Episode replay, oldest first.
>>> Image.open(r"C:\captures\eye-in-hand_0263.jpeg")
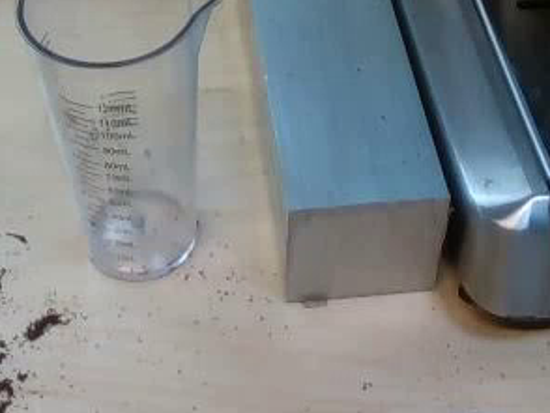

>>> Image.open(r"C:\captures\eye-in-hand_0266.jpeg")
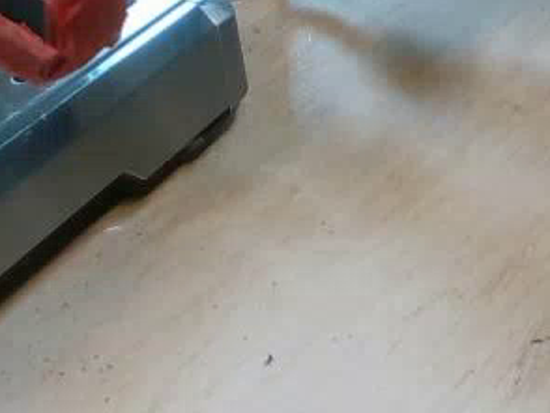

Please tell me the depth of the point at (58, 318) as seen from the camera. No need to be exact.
37 cm
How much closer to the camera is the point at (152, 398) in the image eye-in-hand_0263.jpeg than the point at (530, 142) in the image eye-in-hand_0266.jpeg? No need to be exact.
10 cm
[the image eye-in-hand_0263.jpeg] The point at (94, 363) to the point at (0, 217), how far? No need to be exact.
7 cm
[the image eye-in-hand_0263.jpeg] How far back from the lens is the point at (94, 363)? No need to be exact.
37 cm
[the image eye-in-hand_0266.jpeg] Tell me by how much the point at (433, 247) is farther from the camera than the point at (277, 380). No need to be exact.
5 cm
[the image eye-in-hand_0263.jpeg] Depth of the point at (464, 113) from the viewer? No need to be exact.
37 cm
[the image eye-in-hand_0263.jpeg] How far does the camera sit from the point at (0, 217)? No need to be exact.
41 cm
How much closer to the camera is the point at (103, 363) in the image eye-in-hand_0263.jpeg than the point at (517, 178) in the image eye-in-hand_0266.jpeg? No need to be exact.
8 cm
